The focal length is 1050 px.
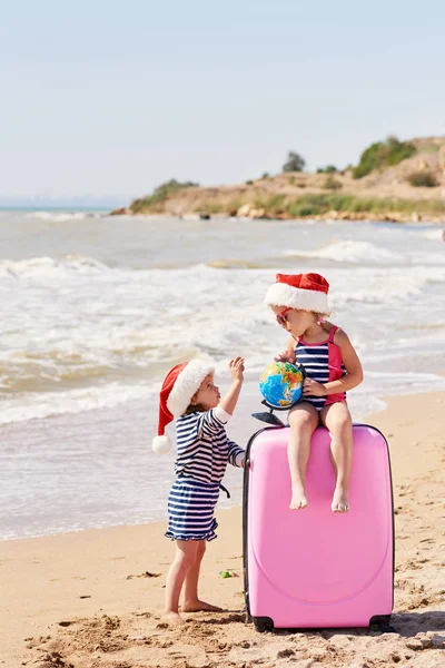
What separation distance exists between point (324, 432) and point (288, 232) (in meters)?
54.5

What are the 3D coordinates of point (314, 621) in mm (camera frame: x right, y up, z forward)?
(347, -1088, 3973)

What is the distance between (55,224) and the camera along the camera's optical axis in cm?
5653

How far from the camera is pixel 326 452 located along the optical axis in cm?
386

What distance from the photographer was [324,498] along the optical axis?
3857 mm

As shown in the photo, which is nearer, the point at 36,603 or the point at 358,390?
the point at 36,603

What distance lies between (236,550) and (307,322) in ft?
5.62

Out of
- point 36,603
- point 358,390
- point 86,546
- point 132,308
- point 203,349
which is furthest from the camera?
point 132,308

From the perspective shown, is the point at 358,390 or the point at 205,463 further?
the point at 358,390

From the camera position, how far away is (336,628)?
4.00 metres

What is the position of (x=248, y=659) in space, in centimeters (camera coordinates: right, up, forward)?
(9, -114, 367)

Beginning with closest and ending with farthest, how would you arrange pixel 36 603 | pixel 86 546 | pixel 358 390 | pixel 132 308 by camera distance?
pixel 36 603, pixel 86 546, pixel 358 390, pixel 132 308

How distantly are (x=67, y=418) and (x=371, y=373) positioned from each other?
11.6 feet

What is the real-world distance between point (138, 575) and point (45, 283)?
16253 millimetres

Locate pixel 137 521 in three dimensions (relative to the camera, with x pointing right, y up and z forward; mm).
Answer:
(-478, -1054, 5902)

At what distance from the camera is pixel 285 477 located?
387 centimetres

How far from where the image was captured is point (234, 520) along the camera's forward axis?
19.5ft

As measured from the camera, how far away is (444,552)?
495cm

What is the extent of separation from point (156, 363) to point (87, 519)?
5810 millimetres

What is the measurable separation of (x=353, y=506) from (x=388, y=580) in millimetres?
335

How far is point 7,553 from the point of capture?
534 centimetres

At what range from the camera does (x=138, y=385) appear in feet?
33.7

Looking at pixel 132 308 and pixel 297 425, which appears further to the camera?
pixel 132 308
